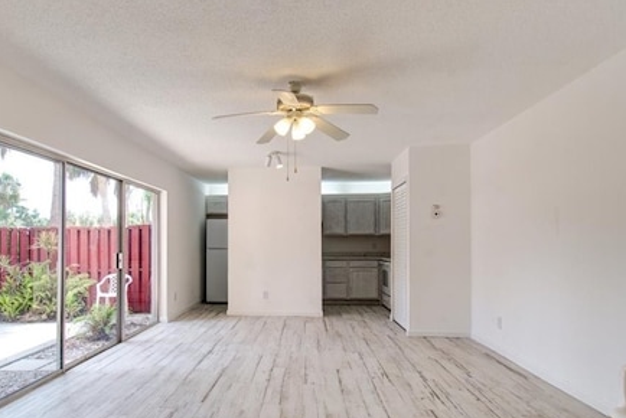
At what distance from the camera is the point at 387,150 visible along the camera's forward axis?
5502 millimetres

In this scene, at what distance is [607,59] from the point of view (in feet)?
9.72

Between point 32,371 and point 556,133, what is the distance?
475 centimetres

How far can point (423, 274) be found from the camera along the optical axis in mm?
5257

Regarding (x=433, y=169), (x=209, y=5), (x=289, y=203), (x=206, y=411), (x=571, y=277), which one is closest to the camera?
(x=209, y=5)

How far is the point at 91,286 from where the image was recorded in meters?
3.93

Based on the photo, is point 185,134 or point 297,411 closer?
point 297,411

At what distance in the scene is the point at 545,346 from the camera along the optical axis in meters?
3.60

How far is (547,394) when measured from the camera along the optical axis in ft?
10.7

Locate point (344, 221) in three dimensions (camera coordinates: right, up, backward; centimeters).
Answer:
(57, -27, -814)

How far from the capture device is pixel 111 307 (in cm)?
444

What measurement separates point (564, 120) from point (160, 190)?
485 cm

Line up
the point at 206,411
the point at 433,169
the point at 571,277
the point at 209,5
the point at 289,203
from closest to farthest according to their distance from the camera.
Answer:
the point at 209,5 < the point at 206,411 < the point at 571,277 < the point at 433,169 < the point at 289,203

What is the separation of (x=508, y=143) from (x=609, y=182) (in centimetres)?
152

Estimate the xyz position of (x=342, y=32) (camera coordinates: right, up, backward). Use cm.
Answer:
(15, 100, -243)

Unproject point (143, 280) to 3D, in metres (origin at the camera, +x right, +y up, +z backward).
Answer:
(-2.33, -0.98, -5.31)

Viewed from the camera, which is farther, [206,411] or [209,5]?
[206,411]

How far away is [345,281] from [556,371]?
15.5 feet

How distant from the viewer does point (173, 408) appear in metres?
2.70

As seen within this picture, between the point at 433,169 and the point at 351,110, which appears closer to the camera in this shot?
the point at 351,110

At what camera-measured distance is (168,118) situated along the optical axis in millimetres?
3857

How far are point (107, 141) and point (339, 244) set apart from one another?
543 centimetres

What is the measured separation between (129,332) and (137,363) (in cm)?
126
